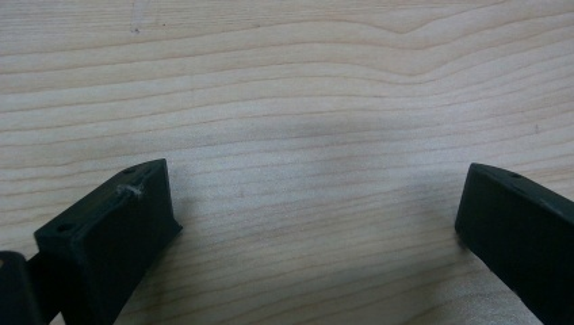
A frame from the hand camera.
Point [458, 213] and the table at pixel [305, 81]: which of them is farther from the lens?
the table at pixel [305, 81]
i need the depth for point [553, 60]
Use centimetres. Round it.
13 cm
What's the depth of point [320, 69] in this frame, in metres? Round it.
0.12 m
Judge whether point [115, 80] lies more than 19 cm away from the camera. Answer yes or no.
no
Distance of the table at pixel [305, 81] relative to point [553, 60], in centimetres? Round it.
11 cm
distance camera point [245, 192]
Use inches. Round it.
4 in
